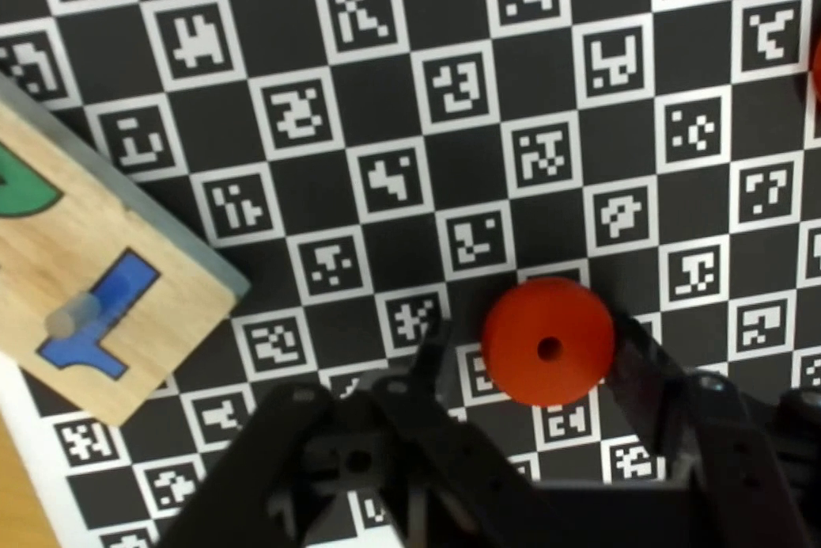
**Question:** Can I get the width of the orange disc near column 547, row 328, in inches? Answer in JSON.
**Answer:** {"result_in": 1.3}

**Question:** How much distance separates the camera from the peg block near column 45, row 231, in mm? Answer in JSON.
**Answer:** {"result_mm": 135}

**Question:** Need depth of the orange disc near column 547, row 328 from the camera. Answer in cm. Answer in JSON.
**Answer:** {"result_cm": 14.8}

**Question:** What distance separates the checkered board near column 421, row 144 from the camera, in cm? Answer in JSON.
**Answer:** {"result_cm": 14.8}

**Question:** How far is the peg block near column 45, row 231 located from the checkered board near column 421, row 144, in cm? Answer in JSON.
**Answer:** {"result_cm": 9.1}

